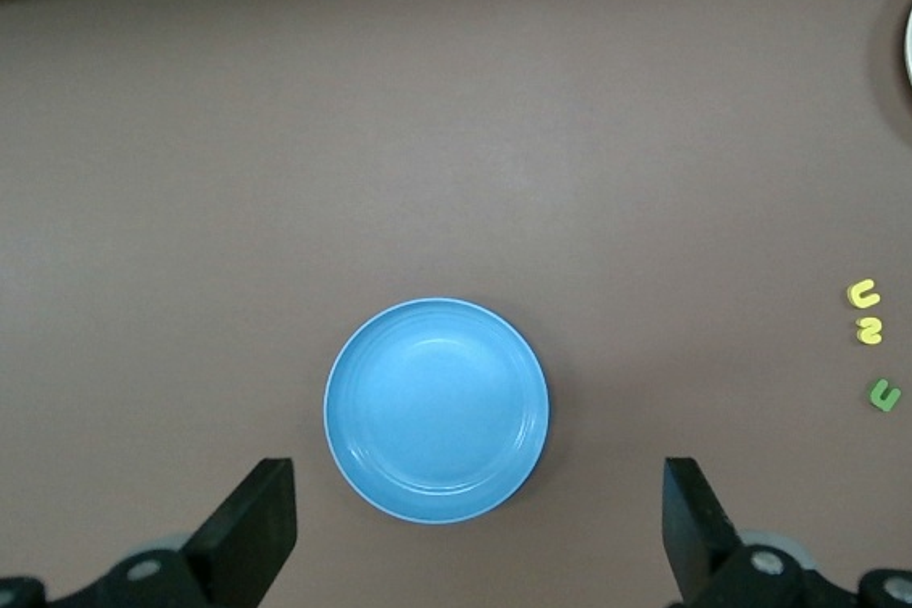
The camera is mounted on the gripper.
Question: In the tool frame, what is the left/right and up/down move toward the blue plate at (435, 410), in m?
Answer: Left: 0.067 m and down: 0.132 m

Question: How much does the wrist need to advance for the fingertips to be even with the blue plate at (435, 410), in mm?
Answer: ~392 mm

